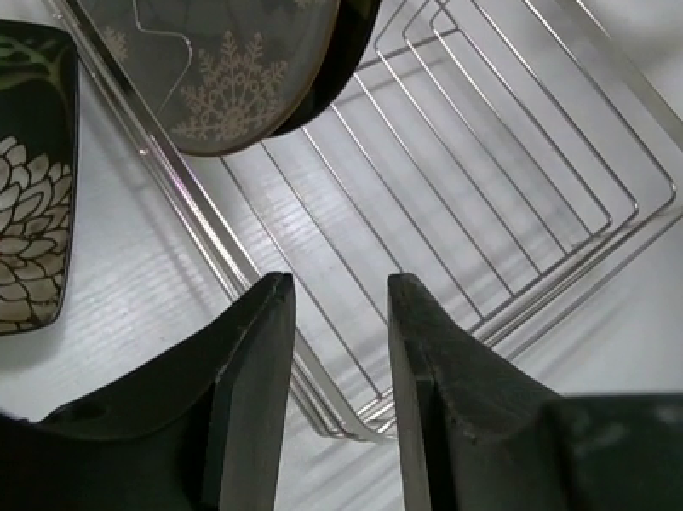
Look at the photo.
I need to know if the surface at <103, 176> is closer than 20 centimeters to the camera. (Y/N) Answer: N
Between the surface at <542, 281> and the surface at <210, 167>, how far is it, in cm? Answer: 24.8 centimeters
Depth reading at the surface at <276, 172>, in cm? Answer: 44.0 centimeters
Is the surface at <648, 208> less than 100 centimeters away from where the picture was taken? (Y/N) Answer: Y
